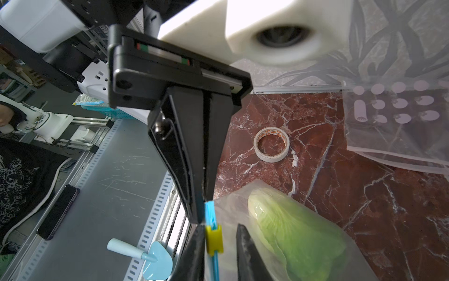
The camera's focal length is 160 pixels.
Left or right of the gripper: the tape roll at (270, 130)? right
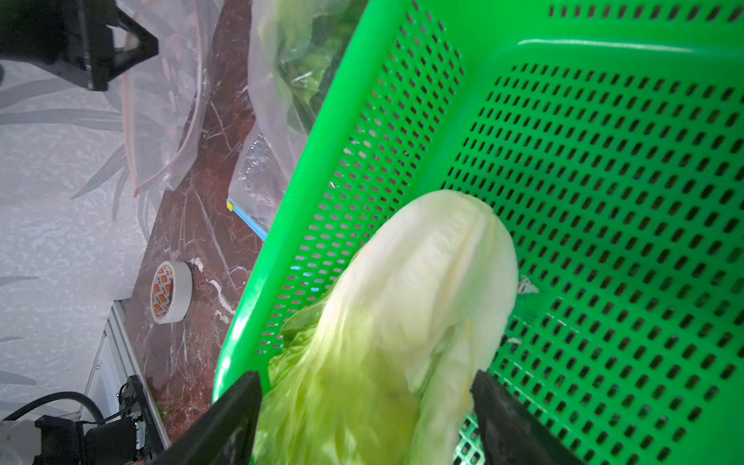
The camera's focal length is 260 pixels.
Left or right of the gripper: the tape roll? left
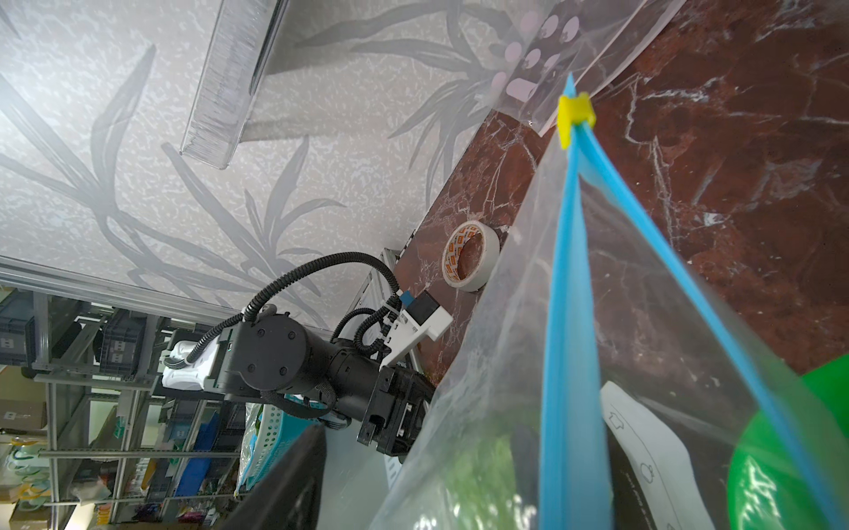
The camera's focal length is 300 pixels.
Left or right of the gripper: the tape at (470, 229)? right
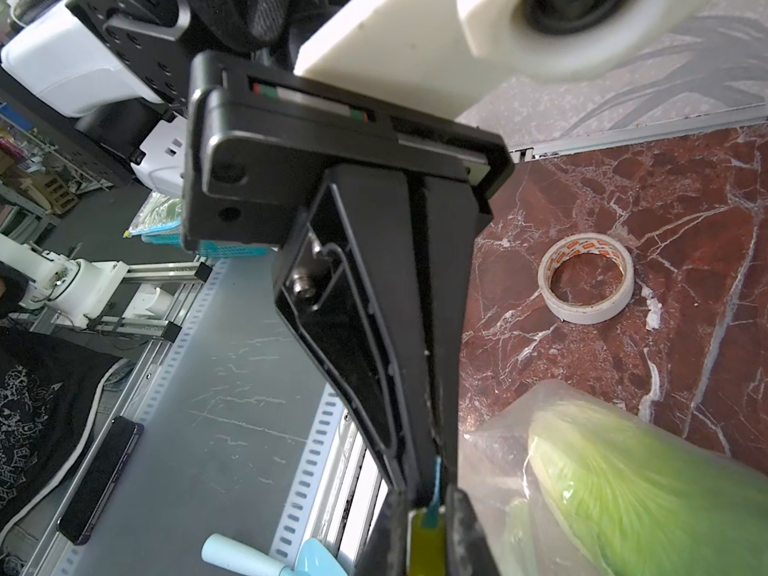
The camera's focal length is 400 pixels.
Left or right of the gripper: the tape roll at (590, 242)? right
